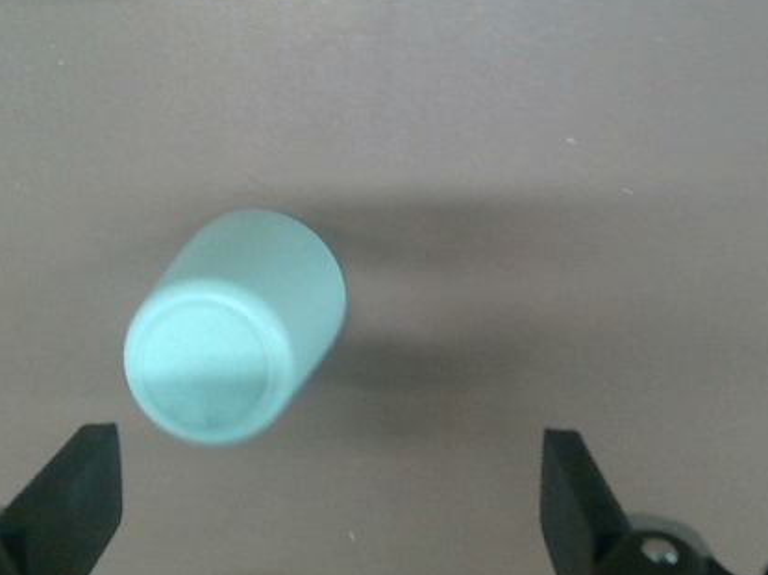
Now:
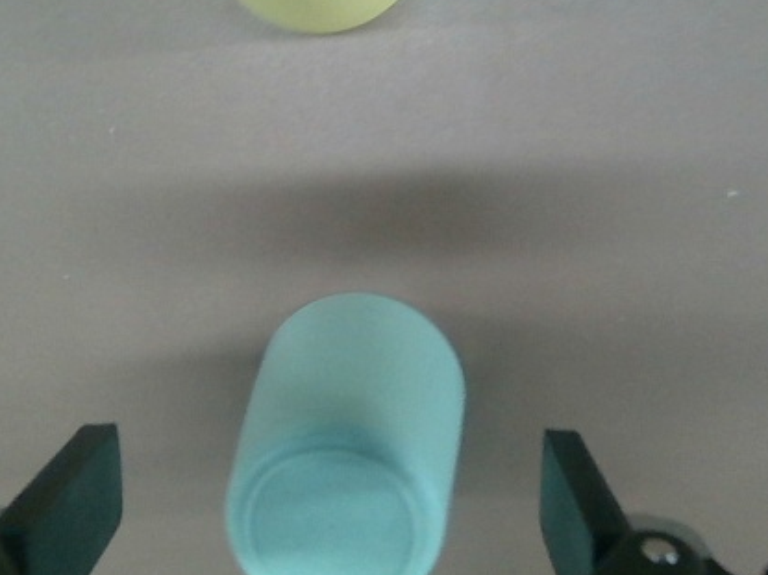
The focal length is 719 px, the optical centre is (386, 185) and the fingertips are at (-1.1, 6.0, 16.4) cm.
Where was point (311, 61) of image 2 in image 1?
[229, 14]
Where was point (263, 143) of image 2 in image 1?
[188, 81]
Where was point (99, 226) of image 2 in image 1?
[49, 144]
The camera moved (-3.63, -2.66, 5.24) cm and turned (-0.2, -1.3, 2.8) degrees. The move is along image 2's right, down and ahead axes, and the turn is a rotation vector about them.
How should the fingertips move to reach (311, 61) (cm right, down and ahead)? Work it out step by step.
In image 1: (229, 14)
Lens distortion: small
With the camera's turn undone = (229, 14) rotated by (0.2, 1.3, -2.8) degrees = (238, 20)
Disparity in x = 238 − 311 = -73 px
Pixels from centre = 238 − 386 = -148 px
Depth = (focal length × move right − pixels from centre × move ahead) / disparity = (719 × (-3.63) − (-148) × 5.24) / (-73) = (-2609.97 − (-775.52)) / (-73) = -1834.45 / (-73) = 25.1 cm
Right of the camera = (x − centre x) × depth / focal length = (311 − 386) × 25.1 / 719 = -2.6 cm
Down from the camera = (y − centre y) × depth / focal length = (61 − 185) × 25.1 / 719 = -4.3 cm
Offset = (right, down, depth) − fingertips = (-2.6, -4.3, 25.1) − (-1.1, 6.0, 16.4) = (-1.5, -10.3, 8.7) cm
Between the fingers? no
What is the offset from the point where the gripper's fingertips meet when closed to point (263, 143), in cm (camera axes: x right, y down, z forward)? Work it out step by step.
In image 1: (188, 81)
Lens distortion: small
With the camera's turn undone = (188, 81) rotated by (0.2, 1.3, -2.8) degrees = (200, 88)
Disparity in x = 200 − 263 = -63 px
Pixels from centre = 200 − 386 = -186 px
Depth = (focal length × move right − pixels from centre × move ahead) / disparity = (719 × (-3.63) − (-186) × 5.24) / (-63) = (-2609.97 − (-974.64)) / (-63) = -1635.33 / (-63) = 26.0 cm
Right of the camera = (x − centre x) × depth / focal length = (263 − 386) × 26.0 / 719 = -4.4 cm
Down from the camera = (y − centre y) × depth / focal length = (143 − 185) × 26.0 / 719 = -1.5 cm
Offset = (right, down, depth) − fingertips = (-4.4, -1.5, 26.0) − (-1.1, 6.0, 16.4) = (-3.3, -7.5, 9.6) cm
Between the fingers? no
